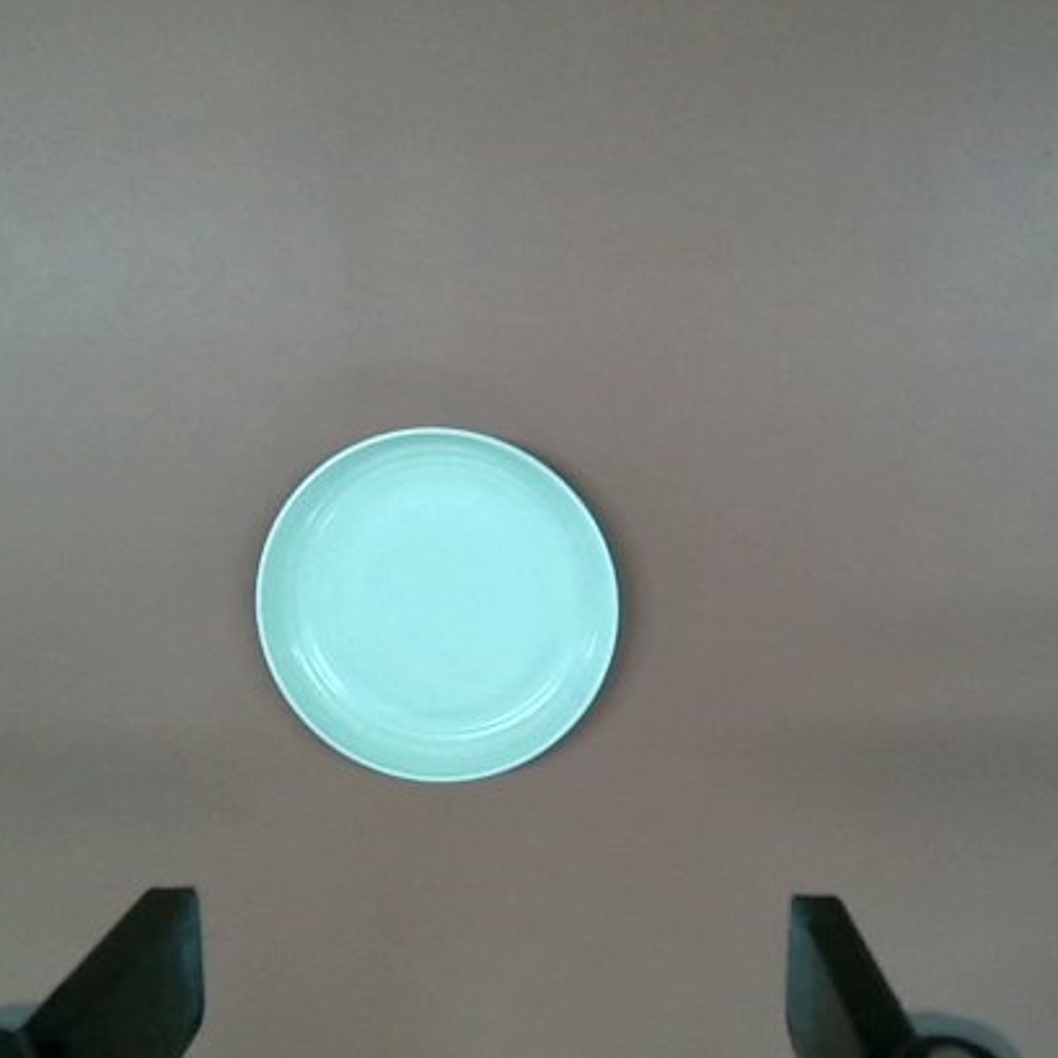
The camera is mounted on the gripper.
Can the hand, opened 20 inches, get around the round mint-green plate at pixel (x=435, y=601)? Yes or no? yes
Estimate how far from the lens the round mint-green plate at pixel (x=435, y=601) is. 22.2 inches
